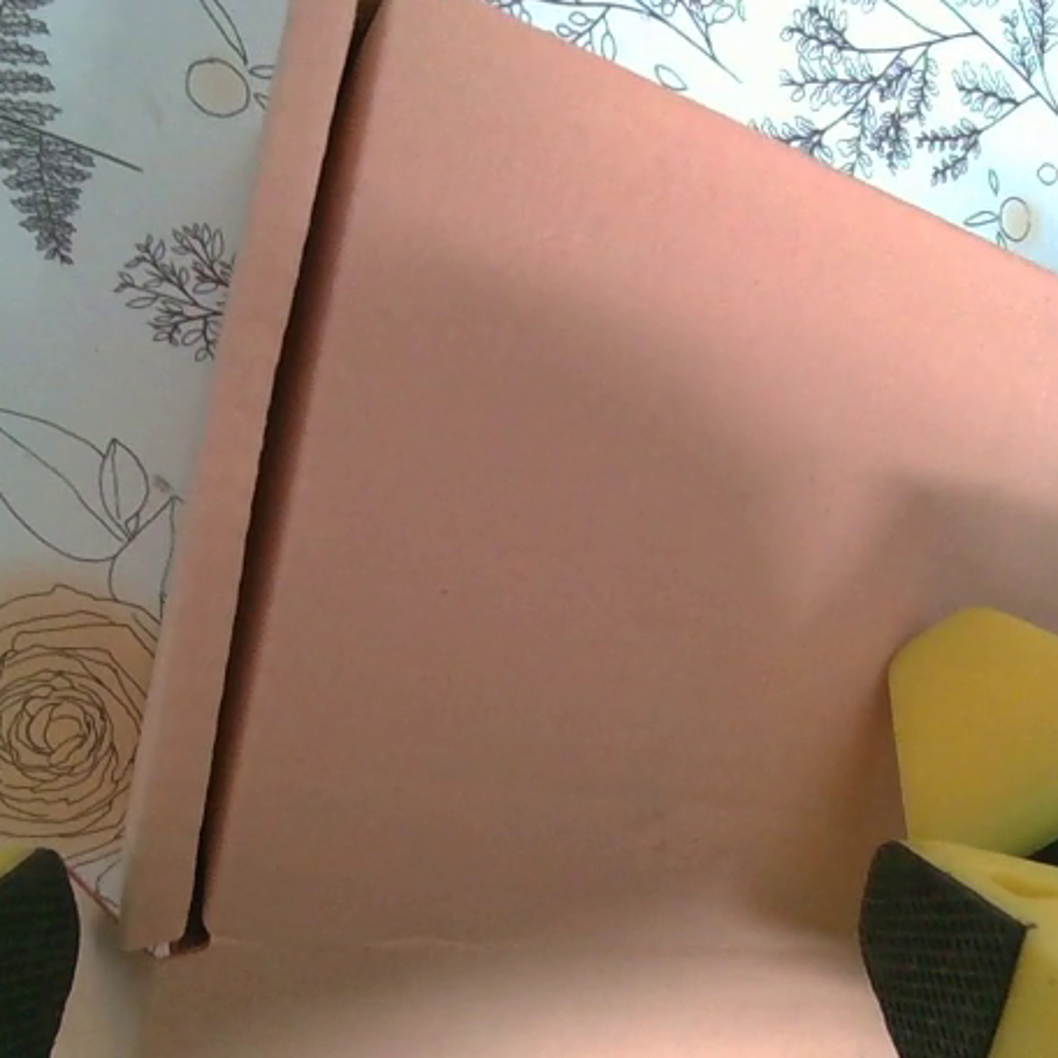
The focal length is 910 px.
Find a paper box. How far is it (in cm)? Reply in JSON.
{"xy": [620, 423], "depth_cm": 10.6}
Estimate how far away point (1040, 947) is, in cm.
6.9
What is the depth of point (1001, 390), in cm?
12.9
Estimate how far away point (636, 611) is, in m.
0.11
